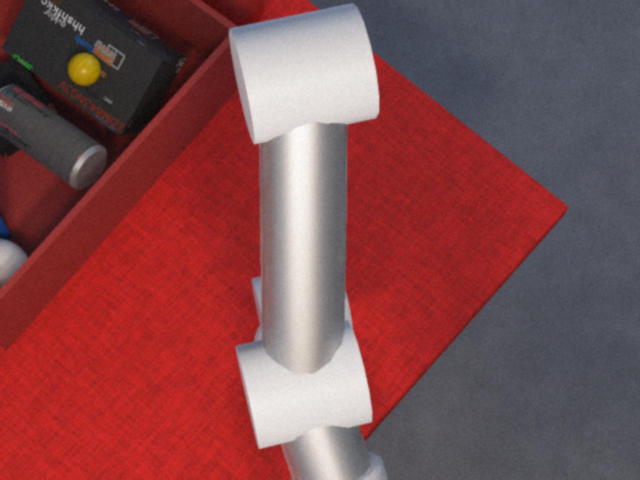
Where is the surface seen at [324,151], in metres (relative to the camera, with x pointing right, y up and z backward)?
(0.003, 0.056, -0.891)

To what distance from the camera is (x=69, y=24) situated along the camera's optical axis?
4.952 feet

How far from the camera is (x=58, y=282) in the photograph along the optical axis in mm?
1486

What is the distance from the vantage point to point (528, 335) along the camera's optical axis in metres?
2.196

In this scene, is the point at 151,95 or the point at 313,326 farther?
the point at 151,95

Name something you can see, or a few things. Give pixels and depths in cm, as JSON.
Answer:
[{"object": "box", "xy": [116, 49], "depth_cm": 149.5}]

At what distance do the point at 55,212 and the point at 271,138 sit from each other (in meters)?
0.692

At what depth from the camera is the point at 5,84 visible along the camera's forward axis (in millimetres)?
1549

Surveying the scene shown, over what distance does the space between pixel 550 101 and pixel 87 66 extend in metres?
1.057

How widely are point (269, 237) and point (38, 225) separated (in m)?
0.663

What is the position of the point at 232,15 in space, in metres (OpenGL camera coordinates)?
(-0.096, 0.246, -1.554)

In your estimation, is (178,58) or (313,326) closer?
(313,326)

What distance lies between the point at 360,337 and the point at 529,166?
877mm

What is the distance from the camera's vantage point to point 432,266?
152.5cm

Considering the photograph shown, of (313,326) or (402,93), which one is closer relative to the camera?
(313,326)

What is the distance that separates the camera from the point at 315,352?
3.098ft

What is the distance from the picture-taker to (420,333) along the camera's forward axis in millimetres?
1499

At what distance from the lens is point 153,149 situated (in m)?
1.479
